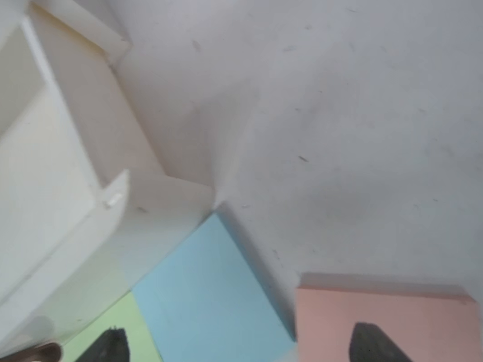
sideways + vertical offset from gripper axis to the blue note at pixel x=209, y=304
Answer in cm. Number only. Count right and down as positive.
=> (-0.6, 4.9)
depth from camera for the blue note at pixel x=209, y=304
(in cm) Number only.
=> 16.2
